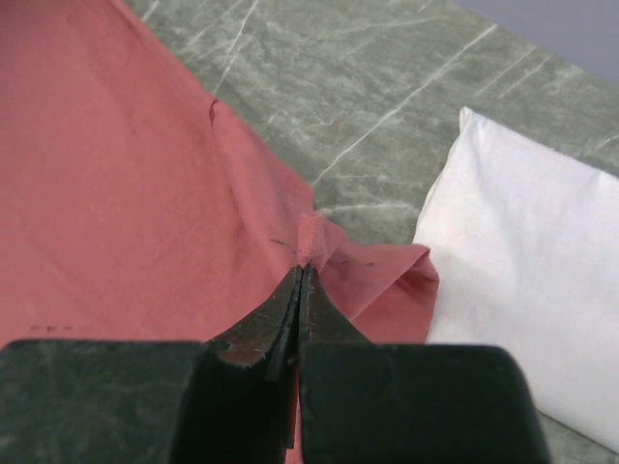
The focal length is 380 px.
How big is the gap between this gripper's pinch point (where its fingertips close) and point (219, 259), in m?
0.203

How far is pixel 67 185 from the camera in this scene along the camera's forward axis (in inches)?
13.83

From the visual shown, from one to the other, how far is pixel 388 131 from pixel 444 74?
0.283 ft

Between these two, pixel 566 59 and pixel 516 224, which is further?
pixel 566 59

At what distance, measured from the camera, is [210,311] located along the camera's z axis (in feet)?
1.070

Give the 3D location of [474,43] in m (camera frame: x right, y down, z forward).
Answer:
(0.161, -0.191, 0.386)

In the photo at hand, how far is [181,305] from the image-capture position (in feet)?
1.073

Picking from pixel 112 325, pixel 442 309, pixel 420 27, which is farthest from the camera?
pixel 420 27

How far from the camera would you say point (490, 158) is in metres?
0.325

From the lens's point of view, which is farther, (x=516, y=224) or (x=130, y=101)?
(x=130, y=101)

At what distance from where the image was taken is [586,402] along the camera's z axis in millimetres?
288

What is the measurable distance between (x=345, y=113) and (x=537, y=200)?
0.188 metres

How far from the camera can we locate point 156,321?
1.063 feet

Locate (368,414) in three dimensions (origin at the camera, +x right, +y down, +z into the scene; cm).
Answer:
(0.4, 1.5, 3.0)

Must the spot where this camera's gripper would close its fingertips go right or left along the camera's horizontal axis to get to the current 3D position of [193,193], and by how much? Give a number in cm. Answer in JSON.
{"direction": "left", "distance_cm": 10.8}

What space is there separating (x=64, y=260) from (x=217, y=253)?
0.137 meters

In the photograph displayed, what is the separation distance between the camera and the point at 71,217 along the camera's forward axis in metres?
0.344

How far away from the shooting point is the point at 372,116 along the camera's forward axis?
36.8 centimetres

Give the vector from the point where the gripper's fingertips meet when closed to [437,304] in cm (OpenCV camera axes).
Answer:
(10.1, 4.1, 15.1)

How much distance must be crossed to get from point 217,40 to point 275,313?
0.374m

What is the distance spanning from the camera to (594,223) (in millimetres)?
322

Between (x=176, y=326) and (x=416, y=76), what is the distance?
0.326m

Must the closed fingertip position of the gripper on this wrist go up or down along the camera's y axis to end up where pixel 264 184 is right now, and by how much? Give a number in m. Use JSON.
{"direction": "up", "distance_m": 0.052}

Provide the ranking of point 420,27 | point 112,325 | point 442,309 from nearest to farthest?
point 442,309 → point 112,325 → point 420,27

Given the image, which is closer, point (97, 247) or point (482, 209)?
point (482, 209)

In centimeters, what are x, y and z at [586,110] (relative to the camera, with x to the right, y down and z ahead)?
(26.5, -11.7, 36.9)

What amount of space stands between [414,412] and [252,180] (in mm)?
261
